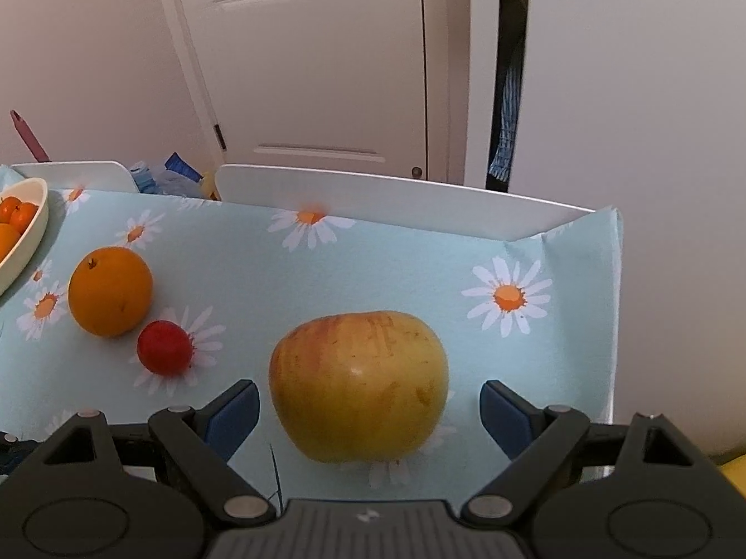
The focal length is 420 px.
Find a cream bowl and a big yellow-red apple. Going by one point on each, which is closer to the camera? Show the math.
Cream bowl: pixel (28, 249), depth ≈ 28.6 cm
Big yellow-red apple: pixel (357, 383), depth ≈ 13.5 cm
Compare the depths: 13.5 < 28.6
Closer to the camera: big yellow-red apple
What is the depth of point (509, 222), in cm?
24.3
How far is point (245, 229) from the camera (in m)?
0.287
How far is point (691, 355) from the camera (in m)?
0.384
